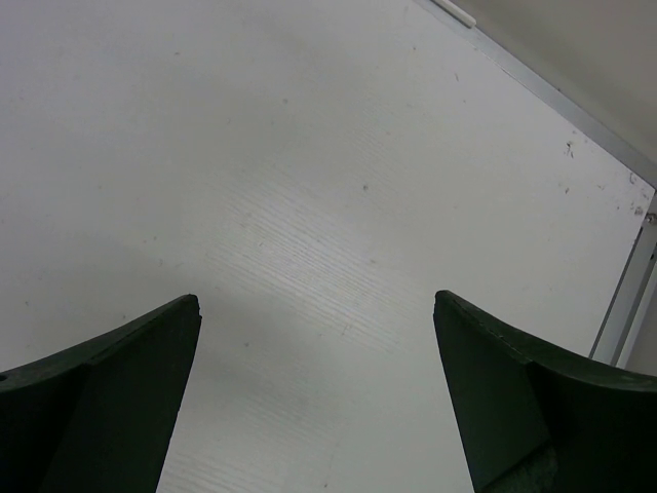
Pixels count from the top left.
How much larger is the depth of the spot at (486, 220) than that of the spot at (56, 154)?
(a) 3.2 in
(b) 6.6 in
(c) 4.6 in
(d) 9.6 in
a

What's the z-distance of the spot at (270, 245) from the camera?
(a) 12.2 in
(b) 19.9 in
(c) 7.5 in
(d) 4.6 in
a

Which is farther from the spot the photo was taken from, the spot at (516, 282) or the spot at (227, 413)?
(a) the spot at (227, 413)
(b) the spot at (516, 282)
b

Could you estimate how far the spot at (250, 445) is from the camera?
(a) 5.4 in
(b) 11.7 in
b

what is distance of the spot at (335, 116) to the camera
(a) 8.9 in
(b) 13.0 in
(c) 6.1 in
b

